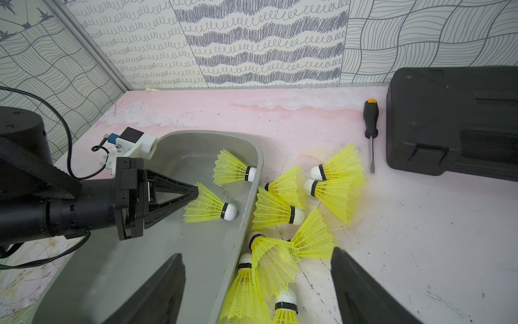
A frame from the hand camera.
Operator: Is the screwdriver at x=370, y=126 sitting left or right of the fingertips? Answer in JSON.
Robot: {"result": "right"}
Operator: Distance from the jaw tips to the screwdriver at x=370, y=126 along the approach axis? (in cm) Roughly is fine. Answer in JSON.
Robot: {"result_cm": 26}
